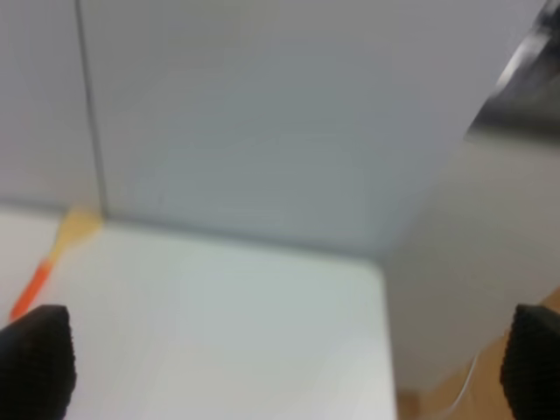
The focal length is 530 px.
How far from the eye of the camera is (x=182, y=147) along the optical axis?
0.60 metres

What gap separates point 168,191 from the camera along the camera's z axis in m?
0.67

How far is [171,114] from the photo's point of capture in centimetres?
56.4

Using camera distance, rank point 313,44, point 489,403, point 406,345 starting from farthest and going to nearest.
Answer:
point 489,403 > point 406,345 > point 313,44

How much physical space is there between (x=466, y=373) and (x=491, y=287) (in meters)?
0.66

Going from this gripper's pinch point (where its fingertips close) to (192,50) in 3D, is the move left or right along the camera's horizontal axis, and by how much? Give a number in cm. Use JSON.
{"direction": "left", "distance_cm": 8.5}

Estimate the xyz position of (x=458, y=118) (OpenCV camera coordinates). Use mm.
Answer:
(183, -96, 537)

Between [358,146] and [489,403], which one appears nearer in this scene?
[358,146]

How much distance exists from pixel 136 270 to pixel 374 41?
41.0cm

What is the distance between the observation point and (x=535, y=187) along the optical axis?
0.76m

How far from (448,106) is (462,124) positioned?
3.0cm

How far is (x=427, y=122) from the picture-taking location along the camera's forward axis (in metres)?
0.55

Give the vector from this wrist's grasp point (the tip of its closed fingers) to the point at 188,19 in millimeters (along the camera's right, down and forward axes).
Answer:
(-85, -204, 356)

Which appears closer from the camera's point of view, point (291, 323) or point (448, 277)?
point (291, 323)

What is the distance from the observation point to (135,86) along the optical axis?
538mm

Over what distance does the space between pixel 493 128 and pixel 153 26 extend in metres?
0.45

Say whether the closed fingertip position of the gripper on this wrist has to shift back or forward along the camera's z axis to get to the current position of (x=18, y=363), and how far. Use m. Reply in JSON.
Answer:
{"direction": "back", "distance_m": 0.034}

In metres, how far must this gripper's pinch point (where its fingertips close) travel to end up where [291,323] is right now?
0.57

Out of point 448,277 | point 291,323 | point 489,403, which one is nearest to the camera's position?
point 291,323

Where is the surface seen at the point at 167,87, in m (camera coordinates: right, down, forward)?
(-0.112, -0.128, 0.536)

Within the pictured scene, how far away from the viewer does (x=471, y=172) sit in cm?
75.4

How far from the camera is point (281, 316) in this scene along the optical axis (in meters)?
0.68

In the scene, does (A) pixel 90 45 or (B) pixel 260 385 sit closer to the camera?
(A) pixel 90 45

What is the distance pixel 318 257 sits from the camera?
758 millimetres

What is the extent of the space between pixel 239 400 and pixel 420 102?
1.245ft

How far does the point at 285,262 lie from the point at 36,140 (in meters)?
0.35

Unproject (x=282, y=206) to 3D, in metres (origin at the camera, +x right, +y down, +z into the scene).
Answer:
(0.005, -0.008, 0.676)
